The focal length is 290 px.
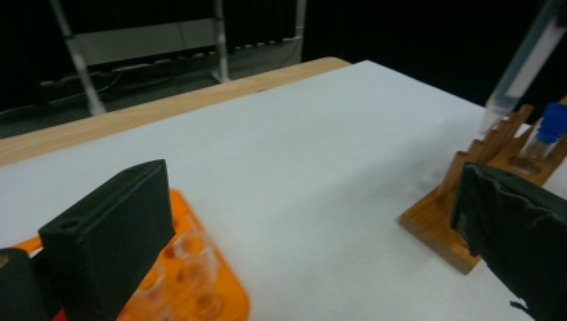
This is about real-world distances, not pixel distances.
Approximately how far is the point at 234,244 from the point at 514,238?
0.214 m

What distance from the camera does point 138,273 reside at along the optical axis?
7.2 centimetres

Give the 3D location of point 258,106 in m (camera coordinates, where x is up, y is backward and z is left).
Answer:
(0.083, -0.437, 0.038)

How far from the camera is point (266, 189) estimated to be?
0.304 metres

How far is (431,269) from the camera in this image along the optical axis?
0.241 metres

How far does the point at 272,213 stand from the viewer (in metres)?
0.279

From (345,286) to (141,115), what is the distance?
376mm

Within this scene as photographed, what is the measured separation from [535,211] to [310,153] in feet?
0.972

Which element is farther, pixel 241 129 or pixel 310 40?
pixel 310 40

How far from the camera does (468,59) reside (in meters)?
0.875

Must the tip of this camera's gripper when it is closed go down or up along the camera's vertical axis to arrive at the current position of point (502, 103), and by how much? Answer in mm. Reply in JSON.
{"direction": "up", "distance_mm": 47}

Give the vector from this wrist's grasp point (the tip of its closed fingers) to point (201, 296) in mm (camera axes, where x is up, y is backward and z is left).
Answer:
(-70, -52, 57)

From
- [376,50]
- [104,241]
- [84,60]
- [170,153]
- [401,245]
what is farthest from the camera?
[84,60]

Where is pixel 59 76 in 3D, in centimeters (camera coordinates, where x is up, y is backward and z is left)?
(51.7, -176.6, 137.6)

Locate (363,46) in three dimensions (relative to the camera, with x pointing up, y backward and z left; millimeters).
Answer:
(486, -1221, -335)

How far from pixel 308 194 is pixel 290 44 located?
2505mm

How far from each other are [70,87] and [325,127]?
77.43 inches

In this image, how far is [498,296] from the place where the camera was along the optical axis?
0.743 ft

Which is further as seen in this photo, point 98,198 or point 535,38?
point 535,38

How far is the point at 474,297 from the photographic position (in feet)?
0.734

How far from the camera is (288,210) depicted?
28.3 centimetres

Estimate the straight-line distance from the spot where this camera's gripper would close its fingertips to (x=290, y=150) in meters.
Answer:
0.245

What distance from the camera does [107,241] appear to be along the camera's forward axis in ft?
0.201

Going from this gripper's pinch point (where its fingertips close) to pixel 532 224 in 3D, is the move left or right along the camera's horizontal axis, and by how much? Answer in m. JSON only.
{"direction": "right", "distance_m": 0.043}

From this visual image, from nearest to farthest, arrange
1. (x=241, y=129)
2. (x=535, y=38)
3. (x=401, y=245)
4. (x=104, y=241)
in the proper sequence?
(x=104, y=241)
(x=535, y=38)
(x=401, y=245)
(x=241, y=129)

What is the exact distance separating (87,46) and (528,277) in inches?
70.08

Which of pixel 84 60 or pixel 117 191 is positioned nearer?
pixel 117 191
